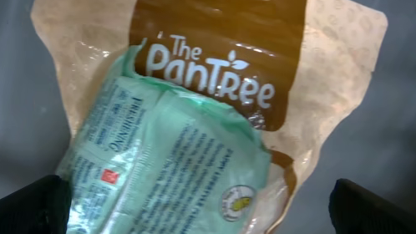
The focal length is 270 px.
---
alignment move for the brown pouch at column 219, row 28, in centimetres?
1.0 right; 4.8 up

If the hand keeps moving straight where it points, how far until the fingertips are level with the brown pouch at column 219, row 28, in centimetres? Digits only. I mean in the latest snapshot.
4.1

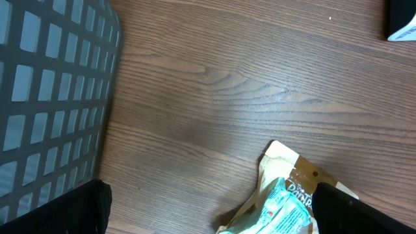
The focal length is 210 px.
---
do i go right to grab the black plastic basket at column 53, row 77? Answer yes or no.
No

